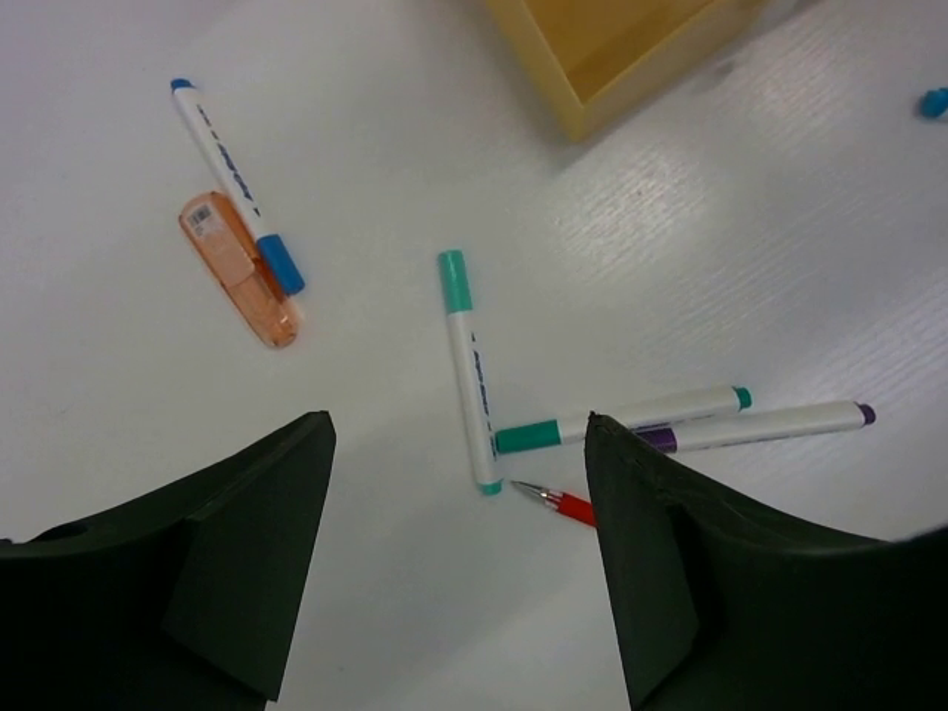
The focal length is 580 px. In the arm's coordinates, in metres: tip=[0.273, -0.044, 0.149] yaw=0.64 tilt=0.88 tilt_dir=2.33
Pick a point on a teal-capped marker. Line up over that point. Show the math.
Teal-capped marker: pixel (468, 363)
Where the gripper would land: (504, 393)
Error right in the picture ≈ -0.018 m
Error up in the picture ≈ 0.015 m
Picture right, in the arm's axes = (cos(yaw), sin(yaw)) = (cos(0.64), sin(0.64)) = (0.802, 0.597)
Picture up, in the arm's axes = (-sin(yaw), cos(yaw)) = (-0.597, 0.802)
Move = error right × picture right + error up × picture up = -0.018 × (0.802, 0.597) + 0.015 × (-0.597, 0.802) = (-0.023, 0.001) m
New position = tip + move = (0.273, -0.044) + (-0.023, 0.001) = (0.250, -0.043) m
Length of the move = √((-0.023)² + 0.001²) = 0.023 m
Already lined up (within 0.02 m)? 0.023 ≥ 0.02, so no
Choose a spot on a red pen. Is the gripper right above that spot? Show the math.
Red pen: pixel (568, 504)
Where the gripper would land: (504, 393)
Error right in the picture ≈ 0.031 m
Error up in the picture ≈ -0.055 m
Picture right, in the arm's axes = (cos(yaw), sin(yaw)) = (cos(0.64), sin(0.64)) = (0.802, 0.597)
Picture up, in the arm's axes = (-sin(yaw), cos(yaw)) = (-0.597, 0.802)
Move = error right × picture right + error up × picture up = 0.031 × (0.802, 0.597) + (-0.055) × (-0.597, 0.802) = (0.058, -0.026) m
New position = tip + move = (0.273, -0.044) + (0.058, -0.026) = (0.331, -0.070) m
Length of the move = √(0.058² + (-0.026)²) = 0.064 m
Lined up (within 0.02 m)? 0.064 ≥ 0.02, so no
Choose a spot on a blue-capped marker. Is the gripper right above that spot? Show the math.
Blue-capped marker: pixel (188, 102)
Where the gripper would land: (504, 393)
Error right in the picture ≈ -0.158 m
Error up in the picture ≈ 0.148 m
Picture right, in the arm's axes = (cos(yaw), sin(yaw)) = (cos(0.64), sin(0.64)) = (0.802, 0.597)
Picture up, in the arm's axes = (-sin(yaw), cos(yaw)) = (-0.597, 0.802)
Move = error right × picture right + error up × picture up = -0.158 × (0.802, 0.597) + 0.148 × (-0.597, 0.802) = (-0.215, 0.024) m
New position = tip + move = (0.273, -0.044) + (-0.215, 0.024) = (0.058, -0.020) m
Length of the move = √((-0.215)² + 0.024²) = 0.216 m
Lined up (within 0.02 m)? 0.216 ≥ 0.02, so no
